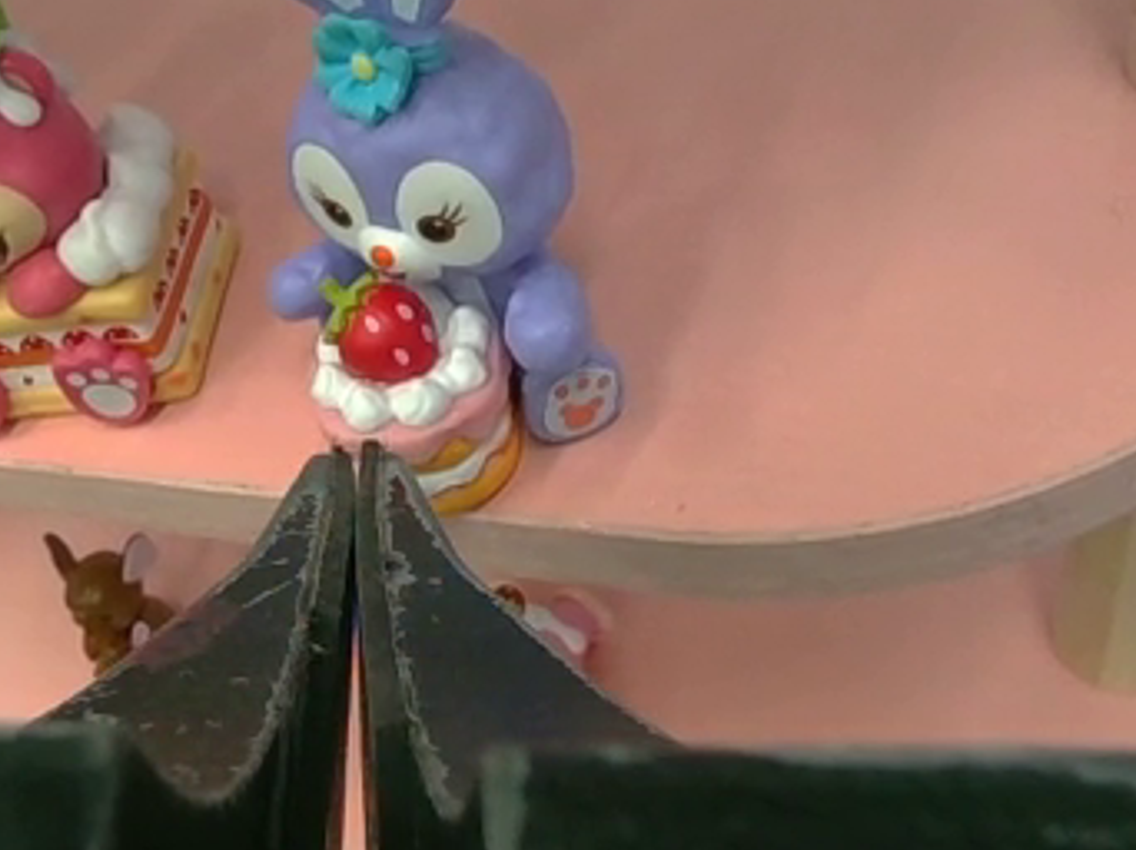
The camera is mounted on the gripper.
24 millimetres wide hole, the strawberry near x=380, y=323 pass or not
Yep.
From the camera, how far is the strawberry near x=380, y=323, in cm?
16.1 centimetres or so.
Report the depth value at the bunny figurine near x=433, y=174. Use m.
0.152 metres from the camera.
